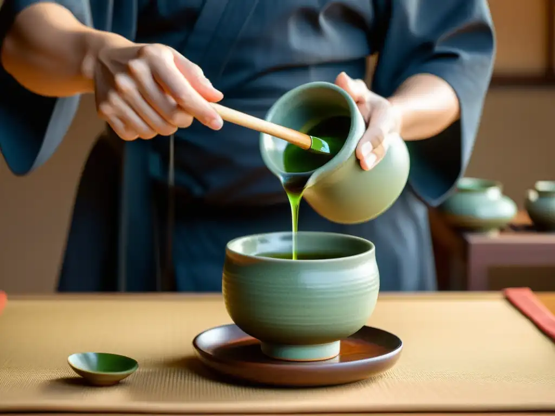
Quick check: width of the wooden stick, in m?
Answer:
Width-wise, the wooden stick comes in at 0.009 m.
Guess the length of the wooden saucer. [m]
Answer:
The actual length of the wooden saucer is close to 0.152 m.
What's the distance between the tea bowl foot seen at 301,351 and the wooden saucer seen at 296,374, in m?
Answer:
Between the tea bowl foot seen at 301,351 and the wooden saucer seen at 296,374, the distance is 0.048 m.
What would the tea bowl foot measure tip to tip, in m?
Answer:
Measured end to end, the tea bowl foot is approximately 0.060 m.
